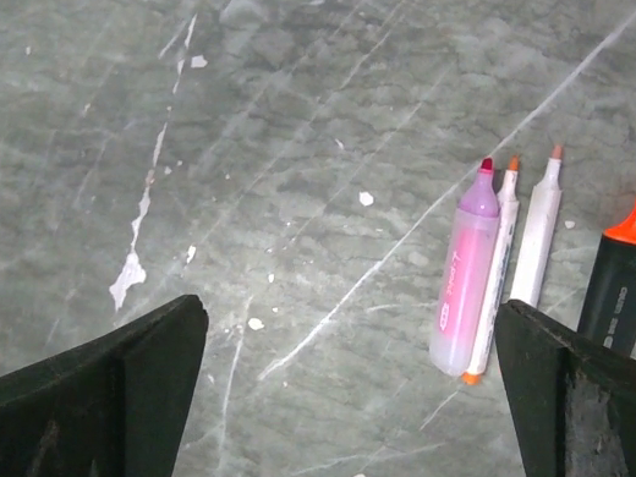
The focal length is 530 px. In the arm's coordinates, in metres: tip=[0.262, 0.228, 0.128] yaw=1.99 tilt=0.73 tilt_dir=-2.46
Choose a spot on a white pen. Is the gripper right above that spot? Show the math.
White pen: pixel (506, 196)
Spot straight below the gripper: (416, 243)
Gap right in the image: about 0.043 m
Gap up in the image: about 0.025 m
Image right, in the arm's axes = (cos(yaw), sin(yaw)) = (cos(1.99), sin(1.99)) = (-0.407, 0.913)
Image up, in the arm's axes = (-sin(yaw), cos(yaw)) = (-0.913, -0.407)
Move = gap right * image right + gap up * image up = 0.043 * (-0.407, 0.913) + 0.025 * (-0.913, -0.407) = (-0.040, 0.029) m
New position = tip + move = (0.262, 0.228) + (-0.040, 0.029) = (0.222, 0.257) m
Distance to move = sqrt((-0.040)^2 + 0.029^2) = 0.049 m
Lined up (within 0.02 m)? 0.049 >= 0.02, so no
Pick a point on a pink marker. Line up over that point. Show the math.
Pink marker: pixel (470, 251)
Spot straight below the gripper: (416, 243)
Gap right in the image: about 0.028 m
Gap up in the image: about 0.001 m
Image right, in the arm's axes = (cos(yaw), sin(yaw)) = (cos(1.99), sin(1.99)) = (-0.407, 0.913)
Image up, in the arm's axes = (-sin(yaw), cos(yaw)) = (-0.913, -0.407)
Move = gap right * image right + gap up * image up = 0.028 * (-0.407, 0.913) + 0.001 * (-0.913, -0.407) = (-0.012, 0.025) m
New position = tip + move = (0.262, 0.228) + (-0.012, 0.025) = (0.250, 0.253) m
Distance to move = sqrt((-0.012)^2 + 0.025^2) = 0.028 m
Lined up before the move (within 0.02 m)? 0.028 >= 0.02, so no
